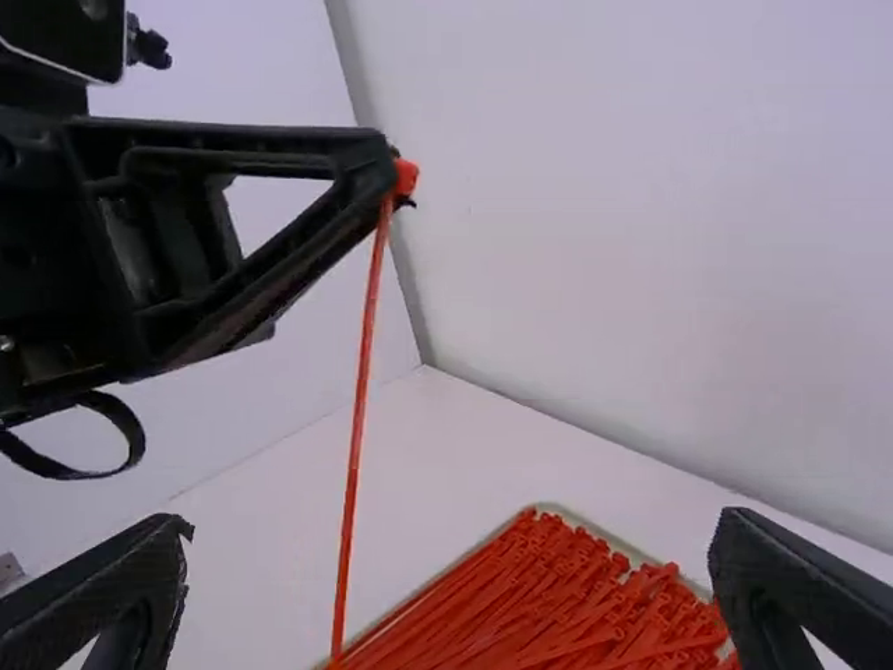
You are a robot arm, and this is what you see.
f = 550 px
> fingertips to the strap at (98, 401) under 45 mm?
No
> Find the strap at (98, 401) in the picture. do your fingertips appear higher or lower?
Lower
